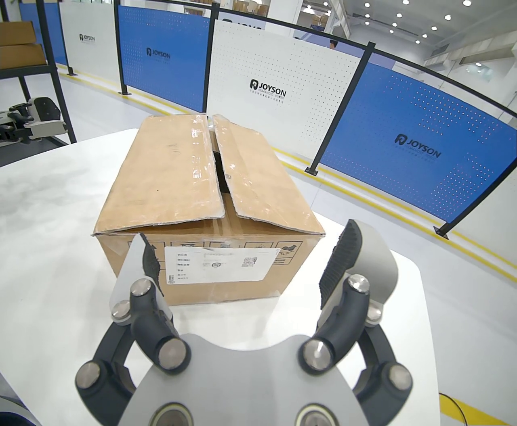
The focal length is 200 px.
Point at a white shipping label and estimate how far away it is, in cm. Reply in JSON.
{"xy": [187, 265], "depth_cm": 23.7}
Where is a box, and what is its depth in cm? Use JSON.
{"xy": [176, 191], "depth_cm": 22.5}
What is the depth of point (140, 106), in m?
2.415
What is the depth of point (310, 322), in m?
0.337
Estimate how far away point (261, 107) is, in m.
2.058
